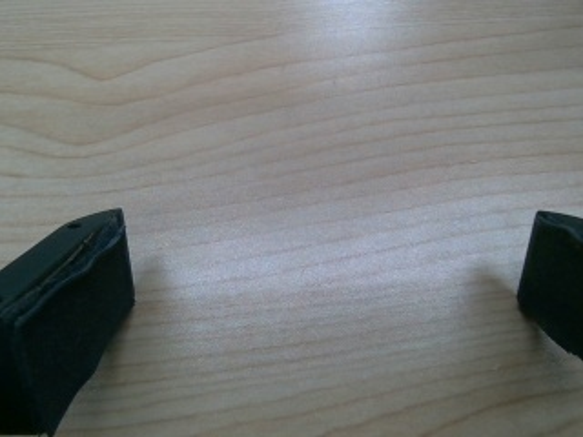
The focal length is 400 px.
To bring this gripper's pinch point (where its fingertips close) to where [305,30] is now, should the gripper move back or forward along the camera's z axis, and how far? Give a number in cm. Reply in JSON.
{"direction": "forward", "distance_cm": 2.8}

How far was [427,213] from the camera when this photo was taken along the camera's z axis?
4.34 inches

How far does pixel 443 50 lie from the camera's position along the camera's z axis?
13.7 centimetres

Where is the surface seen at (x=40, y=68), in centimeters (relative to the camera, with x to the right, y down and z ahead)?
(-8.4, -5.0, 13.0)

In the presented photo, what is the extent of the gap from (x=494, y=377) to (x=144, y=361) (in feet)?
0.270

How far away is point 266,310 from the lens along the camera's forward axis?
98 millimetres

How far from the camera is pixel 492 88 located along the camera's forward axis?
0.424ft

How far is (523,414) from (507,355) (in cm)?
1.3

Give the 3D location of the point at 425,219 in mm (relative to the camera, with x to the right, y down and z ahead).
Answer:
(37, 0, 109)

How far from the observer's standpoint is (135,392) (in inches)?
3.56

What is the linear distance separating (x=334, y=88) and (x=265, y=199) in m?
0.046

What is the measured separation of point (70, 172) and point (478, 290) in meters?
0.117

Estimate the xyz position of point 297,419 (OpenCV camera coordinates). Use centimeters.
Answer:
(0.1, 4.5, 8.8)

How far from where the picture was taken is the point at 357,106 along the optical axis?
126mm

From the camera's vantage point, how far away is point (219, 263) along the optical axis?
0.104m

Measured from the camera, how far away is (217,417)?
0.088 meters

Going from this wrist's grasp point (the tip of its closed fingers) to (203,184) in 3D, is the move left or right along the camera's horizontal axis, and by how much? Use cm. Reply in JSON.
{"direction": "left", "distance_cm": 3.3}

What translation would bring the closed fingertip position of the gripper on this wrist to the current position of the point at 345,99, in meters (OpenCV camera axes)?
(0.009, -0.040, 0.015)

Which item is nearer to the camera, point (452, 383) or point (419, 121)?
point (452, 383)

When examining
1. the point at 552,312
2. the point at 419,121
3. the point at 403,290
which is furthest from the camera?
the point at 419,121

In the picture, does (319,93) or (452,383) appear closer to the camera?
(452,383)

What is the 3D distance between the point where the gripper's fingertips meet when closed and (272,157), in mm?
25

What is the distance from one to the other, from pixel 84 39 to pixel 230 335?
4.54 inches

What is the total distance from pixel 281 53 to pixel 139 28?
0.171 feet

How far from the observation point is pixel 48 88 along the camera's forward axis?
4.99 inches

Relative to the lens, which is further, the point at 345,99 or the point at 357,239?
the point at 345,99

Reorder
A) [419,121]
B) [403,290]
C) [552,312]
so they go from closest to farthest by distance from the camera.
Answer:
[552,312]
[403,290]
[419,121]
